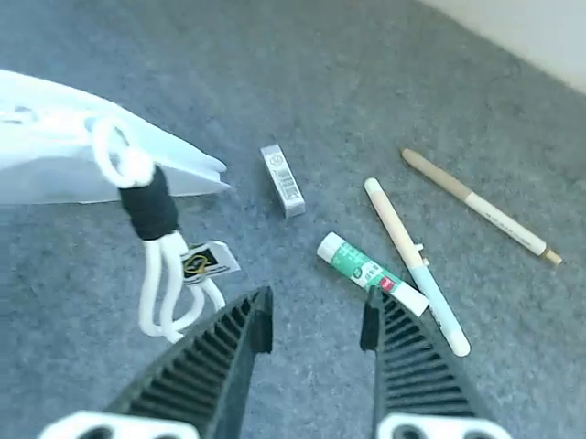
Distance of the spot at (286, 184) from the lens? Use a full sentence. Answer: Looking through the camera, the spot at (286, 184) is about 30.9 cm away.
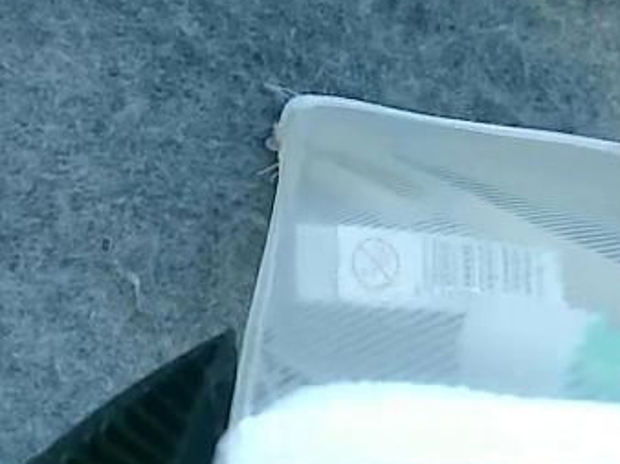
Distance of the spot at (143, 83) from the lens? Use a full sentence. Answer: Looking through the camera, the spot at (143, 83) is about 26.0 cm away.
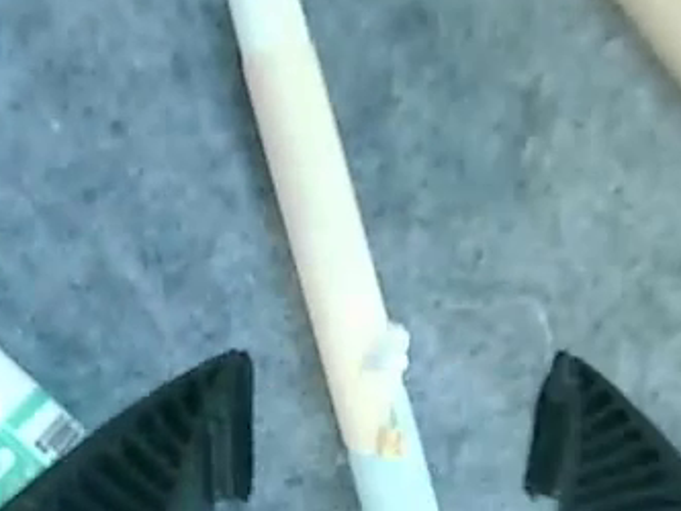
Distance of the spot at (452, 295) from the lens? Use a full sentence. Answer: Looking through the camera, the spot at (452, 295) is about 15.0 cm away.
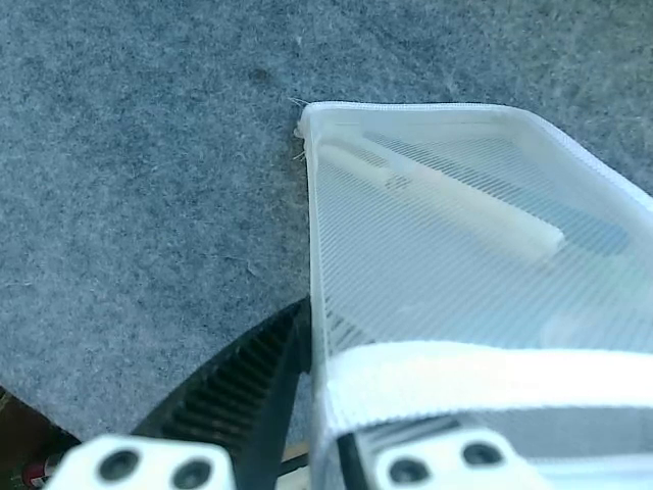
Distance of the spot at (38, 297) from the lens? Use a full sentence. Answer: Looking through the camera, the spot at (38, 297) is about 26.5 cm away.
